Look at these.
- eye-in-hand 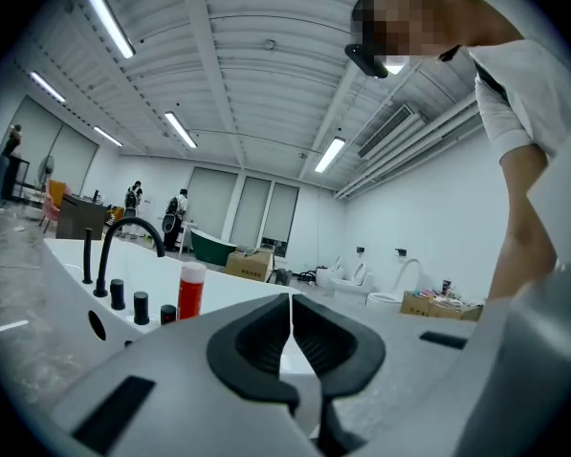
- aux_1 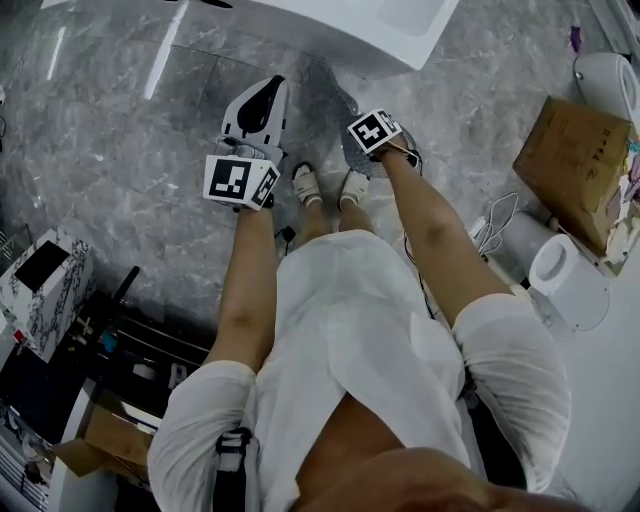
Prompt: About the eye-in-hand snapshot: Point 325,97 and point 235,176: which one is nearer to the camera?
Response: point 325,97

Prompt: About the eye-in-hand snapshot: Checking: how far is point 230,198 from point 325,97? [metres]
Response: 3.53

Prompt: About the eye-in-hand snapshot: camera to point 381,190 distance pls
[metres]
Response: 2.80

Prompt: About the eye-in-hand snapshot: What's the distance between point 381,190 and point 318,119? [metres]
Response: 2.00

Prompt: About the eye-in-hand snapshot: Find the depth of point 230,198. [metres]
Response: 4.17

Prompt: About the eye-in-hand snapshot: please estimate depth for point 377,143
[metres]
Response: 1.88

